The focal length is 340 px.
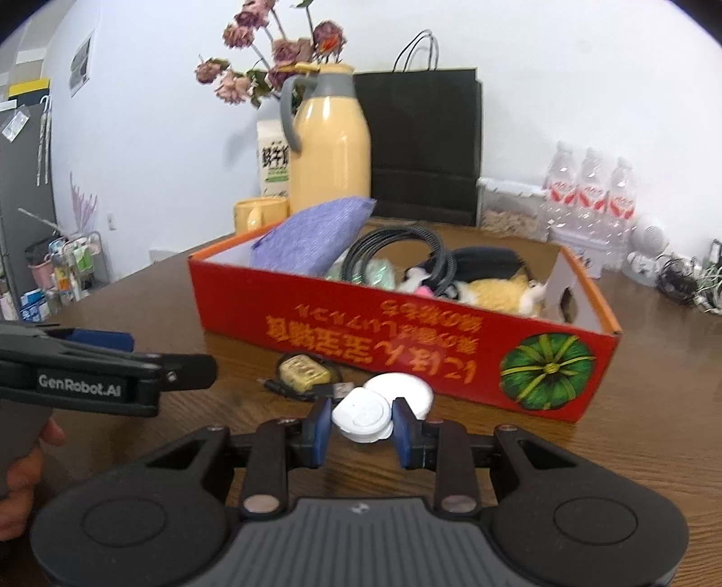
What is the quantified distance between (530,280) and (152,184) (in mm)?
1321

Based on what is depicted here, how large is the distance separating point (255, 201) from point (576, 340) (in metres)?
0.57

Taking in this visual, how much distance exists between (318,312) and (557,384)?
0.16m

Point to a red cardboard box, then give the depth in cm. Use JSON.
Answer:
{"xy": [406, 348], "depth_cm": 21.2}

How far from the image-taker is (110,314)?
0.33m

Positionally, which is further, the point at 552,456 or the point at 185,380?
the point at 185,380

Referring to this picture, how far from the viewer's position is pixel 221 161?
0.85 metres

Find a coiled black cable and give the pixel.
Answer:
(397,253)

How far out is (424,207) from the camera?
0.57 m

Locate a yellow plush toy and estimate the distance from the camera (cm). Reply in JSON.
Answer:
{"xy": [501, 291], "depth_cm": 23.7}

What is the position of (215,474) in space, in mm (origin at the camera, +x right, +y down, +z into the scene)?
(-35, 36, 69)

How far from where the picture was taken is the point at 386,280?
27.3 cm

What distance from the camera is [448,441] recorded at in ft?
0.28

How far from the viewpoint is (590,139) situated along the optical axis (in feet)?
1.52

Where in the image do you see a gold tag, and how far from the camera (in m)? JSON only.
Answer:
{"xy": [305, 373], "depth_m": 0.223}

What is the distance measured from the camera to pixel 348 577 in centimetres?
3.9

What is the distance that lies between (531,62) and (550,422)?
2.172 ft

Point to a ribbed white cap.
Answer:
(406, 392)

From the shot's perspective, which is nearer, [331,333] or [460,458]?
[460,458]

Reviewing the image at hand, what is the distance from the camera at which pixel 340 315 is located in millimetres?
219

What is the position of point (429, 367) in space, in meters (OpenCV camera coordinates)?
(0.043, 0.027, 0.212)

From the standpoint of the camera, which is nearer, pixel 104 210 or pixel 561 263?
pixel 561 263
